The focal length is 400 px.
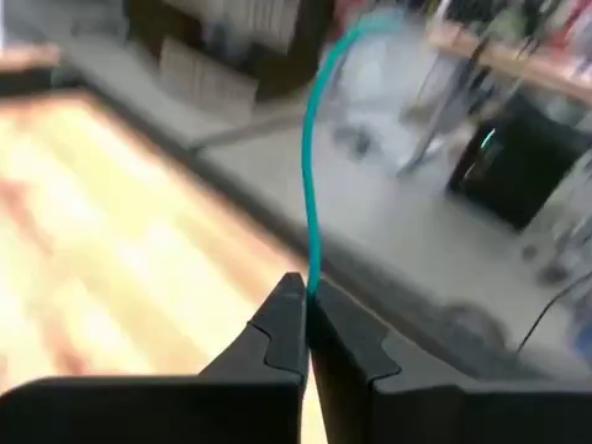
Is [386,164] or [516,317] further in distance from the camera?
[386,164]

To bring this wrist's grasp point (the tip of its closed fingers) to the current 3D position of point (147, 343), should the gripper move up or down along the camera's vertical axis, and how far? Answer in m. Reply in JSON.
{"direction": "down", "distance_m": 0.072}

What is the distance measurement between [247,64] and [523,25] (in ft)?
7.681

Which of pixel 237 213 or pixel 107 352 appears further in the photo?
pixel 237 213

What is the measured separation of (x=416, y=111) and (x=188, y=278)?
10.874 ft

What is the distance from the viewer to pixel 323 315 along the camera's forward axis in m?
0.084

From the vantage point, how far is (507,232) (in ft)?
7.185

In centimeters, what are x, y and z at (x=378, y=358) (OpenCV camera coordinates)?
(1.3, 2.2, 6.5)

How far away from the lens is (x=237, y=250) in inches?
15.72

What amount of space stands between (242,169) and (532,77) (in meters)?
1.404

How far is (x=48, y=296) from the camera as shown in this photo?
298 mm

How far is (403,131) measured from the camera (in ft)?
9.952

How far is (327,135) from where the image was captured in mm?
2635

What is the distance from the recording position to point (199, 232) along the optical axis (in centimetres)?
40.6

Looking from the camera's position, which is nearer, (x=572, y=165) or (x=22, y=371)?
(x=22, y=371)

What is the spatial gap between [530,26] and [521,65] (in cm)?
27.3

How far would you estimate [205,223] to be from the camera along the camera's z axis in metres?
0.419

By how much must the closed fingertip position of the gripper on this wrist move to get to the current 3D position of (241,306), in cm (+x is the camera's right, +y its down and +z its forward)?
(-5.2, 5.4, 23.5)

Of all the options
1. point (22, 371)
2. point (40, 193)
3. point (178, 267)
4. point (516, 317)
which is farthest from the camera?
point (516, 317)

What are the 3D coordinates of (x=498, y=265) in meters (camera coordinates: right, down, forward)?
(0.938, 0.204, 1.909)

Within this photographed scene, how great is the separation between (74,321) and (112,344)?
3.7 cm

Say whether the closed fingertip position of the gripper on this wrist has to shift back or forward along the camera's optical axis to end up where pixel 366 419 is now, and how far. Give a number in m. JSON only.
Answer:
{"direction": "back", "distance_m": 0.047}

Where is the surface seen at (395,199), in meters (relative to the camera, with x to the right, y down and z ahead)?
(0.526, -0.122, 2.177)

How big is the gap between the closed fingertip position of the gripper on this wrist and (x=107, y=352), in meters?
0.230

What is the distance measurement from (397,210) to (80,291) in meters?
1.912

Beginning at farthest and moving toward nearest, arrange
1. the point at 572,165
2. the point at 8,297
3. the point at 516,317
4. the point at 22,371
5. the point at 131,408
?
the point at 572,165 > the point at 516,317 > the point at 8,297 > the point at 22,371 > the point at 131,408

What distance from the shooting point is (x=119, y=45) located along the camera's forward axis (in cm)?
302.9
